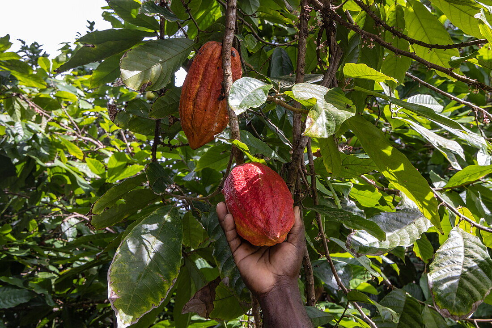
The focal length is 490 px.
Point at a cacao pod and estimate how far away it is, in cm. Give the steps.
Location: (206, 94)
Endpoints: (195, 148), (217, 42)
Size in pixels = √((217 - 195)² + (148 - 42)²) = 108 px
Physical size ≈ 18.3 cm
Distance from the camera = focal length × physical size / size in pixels = 490 × 18.3 / 108 = 83.0 cm
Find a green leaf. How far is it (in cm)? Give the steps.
Location: (396, 168)
Endpoints: (352, 118), (439, 229)
Size in pixels = √((439 - 352)² + (229 - 118)²) = 141 px
Physical size ≈ 22.3 cm
Distance from the camera = focal length × physical size / size in pixels = 490 × 22.3 / 141 = 77.5 cm
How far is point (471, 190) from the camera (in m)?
1.079
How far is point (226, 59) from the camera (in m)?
0.791
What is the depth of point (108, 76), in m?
1.099
